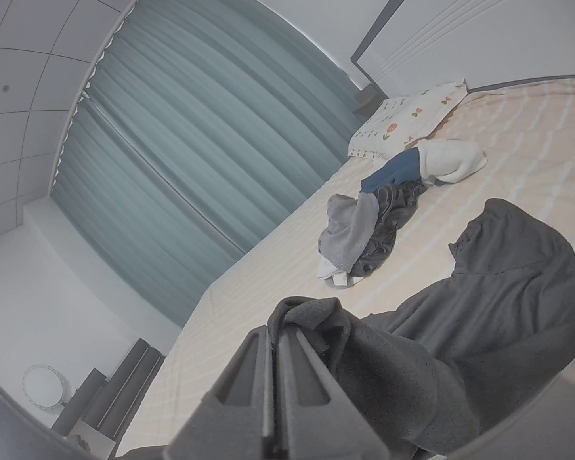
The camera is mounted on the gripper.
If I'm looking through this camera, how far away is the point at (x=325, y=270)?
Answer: 48.2 cm.
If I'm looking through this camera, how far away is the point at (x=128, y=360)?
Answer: 171.0 cm.
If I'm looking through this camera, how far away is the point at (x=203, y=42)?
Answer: 120.3 cm.
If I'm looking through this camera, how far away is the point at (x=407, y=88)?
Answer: 83.6 cm.
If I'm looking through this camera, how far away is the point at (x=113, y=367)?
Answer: 164.9 cm.
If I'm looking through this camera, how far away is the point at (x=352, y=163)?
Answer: 113.0 cm.
